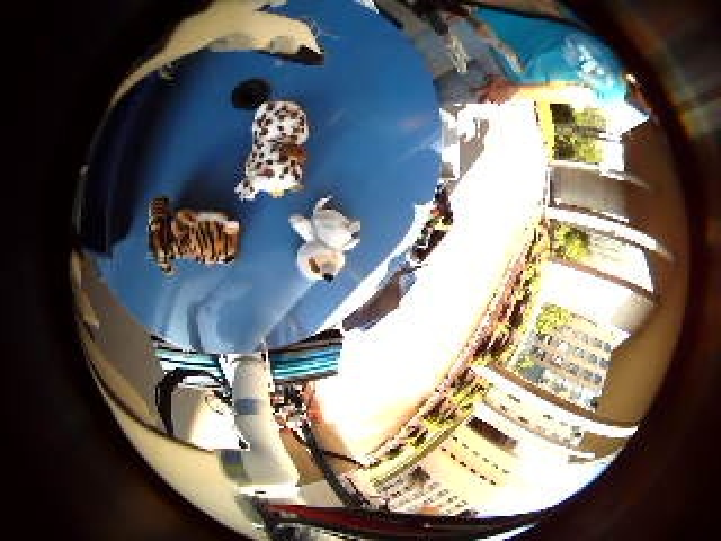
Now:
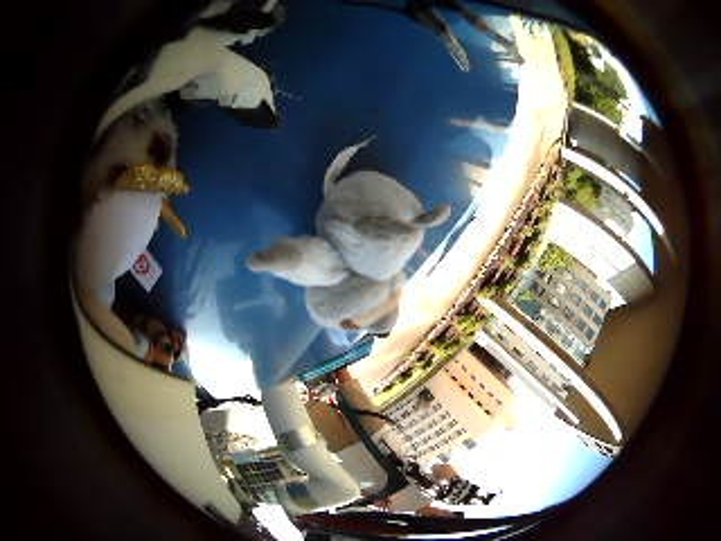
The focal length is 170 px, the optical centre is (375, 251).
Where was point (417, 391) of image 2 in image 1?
[410, 469]
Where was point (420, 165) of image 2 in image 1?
[359, 215]
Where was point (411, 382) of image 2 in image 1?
[402, 460]
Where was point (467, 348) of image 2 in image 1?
[466, 423]
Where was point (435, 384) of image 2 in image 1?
[431, 463]
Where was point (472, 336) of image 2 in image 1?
[470, 410]
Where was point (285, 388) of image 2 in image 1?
[257, 372]
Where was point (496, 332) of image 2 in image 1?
[498, 403]
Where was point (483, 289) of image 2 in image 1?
[477, 357]
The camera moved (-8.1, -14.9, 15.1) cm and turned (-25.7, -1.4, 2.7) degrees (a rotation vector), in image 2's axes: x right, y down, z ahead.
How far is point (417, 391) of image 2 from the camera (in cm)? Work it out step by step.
In image 1: (410, 469)
Lens distortion: too large to triangulate
Depth by eye ≈ 413.5 cm
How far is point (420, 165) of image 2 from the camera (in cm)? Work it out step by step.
In image 1: (359, 215)
Lens distortion: too large to triangulate
Depth by eye ≈ 15.7 cm
